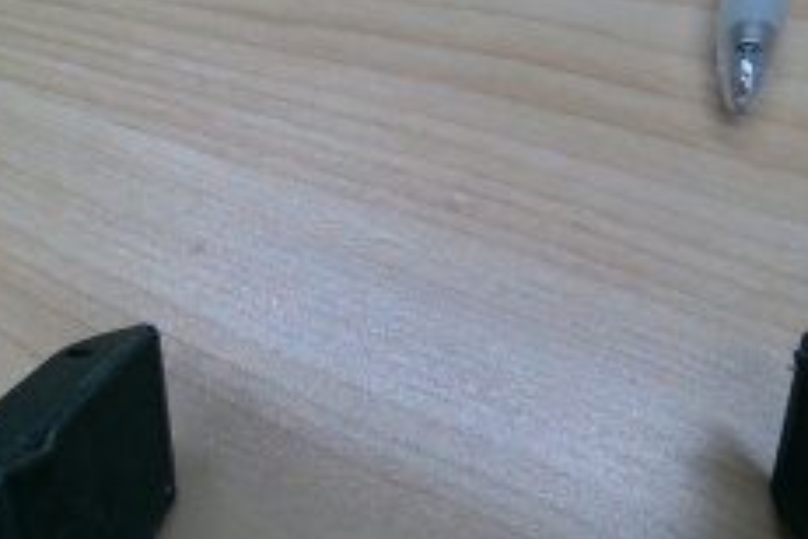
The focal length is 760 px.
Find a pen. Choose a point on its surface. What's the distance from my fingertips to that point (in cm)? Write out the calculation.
Where the fingertips would meet: pixel (471, 390), depth ≈ 11.2 cm
Pen: pixel (753, 8), depth ≈ 12.9 cm
Forward = object depth - fingertip depth = 12.9 - 11.2 = 1.7 cm
Right of the fingertips ≈ 5.0 cm
Down from the fingertips ≈ -6.4 cm
Distance = √(forward² + right² + down²) = √(1.7² + 5.0² + (-6.4)²) = 8.3 cm
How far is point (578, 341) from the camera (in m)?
0.112
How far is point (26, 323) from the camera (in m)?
0.112
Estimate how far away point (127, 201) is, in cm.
12.2
